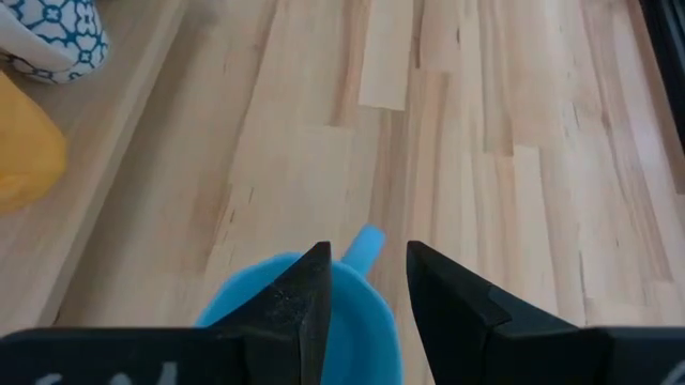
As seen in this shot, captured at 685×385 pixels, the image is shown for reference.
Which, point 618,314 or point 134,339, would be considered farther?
point 618,314

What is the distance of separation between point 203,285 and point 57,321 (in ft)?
0.306

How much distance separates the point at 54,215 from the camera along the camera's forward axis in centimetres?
21.0

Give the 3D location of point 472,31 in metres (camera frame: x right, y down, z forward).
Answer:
(0.135, -0.168, 0.352)

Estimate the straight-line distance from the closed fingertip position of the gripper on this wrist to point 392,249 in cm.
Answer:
15.5

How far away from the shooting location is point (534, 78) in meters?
0.333

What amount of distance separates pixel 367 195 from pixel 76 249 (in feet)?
0.644

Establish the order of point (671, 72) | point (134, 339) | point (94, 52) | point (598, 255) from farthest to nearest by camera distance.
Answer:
point (671, 72)
point (598, 255)
point (94, 52)
point (134, 339)

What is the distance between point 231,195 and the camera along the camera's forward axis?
267 mm

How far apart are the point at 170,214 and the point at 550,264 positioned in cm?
29.0

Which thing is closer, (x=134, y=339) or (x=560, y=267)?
(x=134, y=339)

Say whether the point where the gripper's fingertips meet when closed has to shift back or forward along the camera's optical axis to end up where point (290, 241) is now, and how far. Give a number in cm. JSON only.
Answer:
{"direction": "forward", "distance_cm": 14.8}

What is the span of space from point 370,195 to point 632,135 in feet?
0.831

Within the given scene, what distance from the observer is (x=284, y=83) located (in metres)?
0.311

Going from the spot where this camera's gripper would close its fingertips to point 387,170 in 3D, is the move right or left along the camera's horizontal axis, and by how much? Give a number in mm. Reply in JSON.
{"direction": "right", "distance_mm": 28}

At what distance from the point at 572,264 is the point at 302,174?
0.220 meters

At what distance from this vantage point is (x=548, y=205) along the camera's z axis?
28.2cm

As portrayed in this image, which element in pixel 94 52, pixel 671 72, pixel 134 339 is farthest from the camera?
pixel 671 72

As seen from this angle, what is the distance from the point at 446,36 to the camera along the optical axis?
0.346m

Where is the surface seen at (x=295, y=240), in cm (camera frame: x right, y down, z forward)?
(-3.3, 3.3, 25.8)

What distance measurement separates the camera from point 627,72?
1.132ft

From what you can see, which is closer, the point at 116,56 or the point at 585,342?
the point at 585,342

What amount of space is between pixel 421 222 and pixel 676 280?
202 millimetres

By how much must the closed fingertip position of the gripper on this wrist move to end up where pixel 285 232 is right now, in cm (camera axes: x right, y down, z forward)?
(-5.2, 0.9, 15.0)

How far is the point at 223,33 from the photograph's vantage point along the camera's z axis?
329 mm

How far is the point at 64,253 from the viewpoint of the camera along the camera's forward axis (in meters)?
0.202

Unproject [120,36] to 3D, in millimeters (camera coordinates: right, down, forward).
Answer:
(-169, -122, 264)
